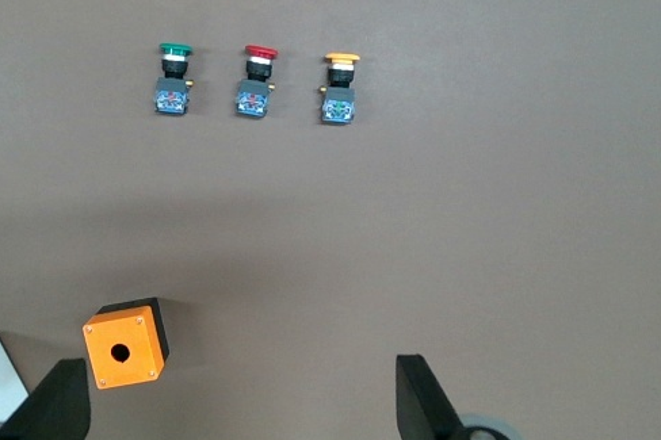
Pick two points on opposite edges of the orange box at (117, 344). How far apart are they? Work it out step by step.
Actual span ≈ 8.6 cm
Opposite edges: (88, 351), (164, 335)
Apparent span = √((164 - 88)² + (351 - 335)²) = 78 px
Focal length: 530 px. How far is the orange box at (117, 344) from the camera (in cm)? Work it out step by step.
Distance = focal length × actual span / apparent span = 530 × 8.6 / 78 = 58.4 cm
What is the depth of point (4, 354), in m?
0.66
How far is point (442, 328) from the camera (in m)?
0.64
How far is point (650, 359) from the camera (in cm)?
63.8
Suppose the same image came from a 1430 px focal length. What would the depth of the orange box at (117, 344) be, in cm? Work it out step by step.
Distance = focal length × actual span / apparent span = 1430 × 8.6 / 78 = 157.7 cm
